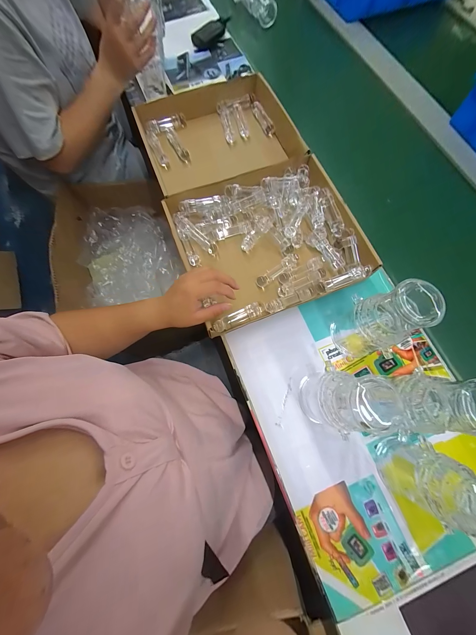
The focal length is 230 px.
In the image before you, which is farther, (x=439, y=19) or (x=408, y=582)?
(x=439, y=19)

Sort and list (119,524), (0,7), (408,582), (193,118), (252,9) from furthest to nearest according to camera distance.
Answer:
(252,9) → (193,118) → (0,7) → (408,582) → (119,524)

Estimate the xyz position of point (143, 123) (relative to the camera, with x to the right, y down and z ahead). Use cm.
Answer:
(-22.3, -45.6, 54.9)

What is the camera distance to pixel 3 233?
4.602 feet

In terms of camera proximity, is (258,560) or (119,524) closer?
(119,524)

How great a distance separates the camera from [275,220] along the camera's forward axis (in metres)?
0.473

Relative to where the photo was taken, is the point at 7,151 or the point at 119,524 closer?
the point at 119,524

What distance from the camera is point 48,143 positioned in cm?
48.8

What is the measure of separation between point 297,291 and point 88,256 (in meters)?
0.642

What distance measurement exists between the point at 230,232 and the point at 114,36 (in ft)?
1.473

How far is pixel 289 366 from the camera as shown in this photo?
0.405 meters

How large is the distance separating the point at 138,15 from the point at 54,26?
0.189 metres

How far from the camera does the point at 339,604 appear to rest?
311mm

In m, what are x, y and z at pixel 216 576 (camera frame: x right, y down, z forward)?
(-0.031, 0.378, 0.342)

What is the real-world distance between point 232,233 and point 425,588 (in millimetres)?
609

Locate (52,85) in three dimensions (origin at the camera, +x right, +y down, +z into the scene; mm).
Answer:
(-373, -466, 470)

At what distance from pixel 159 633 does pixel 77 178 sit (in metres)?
0.863

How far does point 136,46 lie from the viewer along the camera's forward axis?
0.480m

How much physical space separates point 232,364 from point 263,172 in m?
0.377

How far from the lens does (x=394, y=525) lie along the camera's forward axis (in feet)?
1.100

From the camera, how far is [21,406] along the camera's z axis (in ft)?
0.657

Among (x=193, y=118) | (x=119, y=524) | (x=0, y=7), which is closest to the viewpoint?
(x=119, y=524)

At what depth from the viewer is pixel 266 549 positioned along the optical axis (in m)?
0.469
